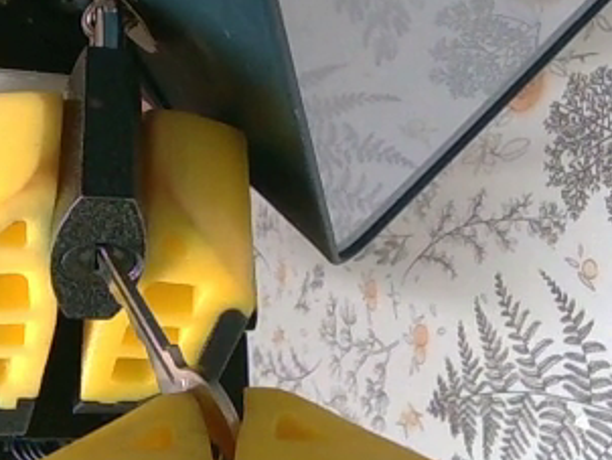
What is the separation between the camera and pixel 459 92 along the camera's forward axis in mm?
164

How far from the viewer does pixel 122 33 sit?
11.8 cm

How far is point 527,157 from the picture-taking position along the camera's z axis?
1.173 ft

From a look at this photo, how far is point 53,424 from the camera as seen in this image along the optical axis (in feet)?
0.53

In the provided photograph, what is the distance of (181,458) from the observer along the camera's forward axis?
7.7cm

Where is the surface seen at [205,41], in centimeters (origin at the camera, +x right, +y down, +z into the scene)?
(-1.4, -2.7, 10.9)

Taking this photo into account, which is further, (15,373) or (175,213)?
(15,373)

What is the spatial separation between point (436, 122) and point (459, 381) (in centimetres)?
25.5

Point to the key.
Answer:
[157,343]

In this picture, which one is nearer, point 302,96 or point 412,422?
point 302,96

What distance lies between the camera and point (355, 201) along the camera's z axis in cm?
16.5

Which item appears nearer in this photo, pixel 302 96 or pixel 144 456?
pixel 144 456

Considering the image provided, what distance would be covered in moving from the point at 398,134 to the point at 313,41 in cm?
5.9

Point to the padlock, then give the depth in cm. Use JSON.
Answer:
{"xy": [98, 183], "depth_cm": 9.9}

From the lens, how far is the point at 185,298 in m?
0.13

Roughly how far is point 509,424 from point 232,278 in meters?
0.27

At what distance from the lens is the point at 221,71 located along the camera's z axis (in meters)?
0.12

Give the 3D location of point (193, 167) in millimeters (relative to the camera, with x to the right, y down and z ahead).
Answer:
(-18, -10, 124)
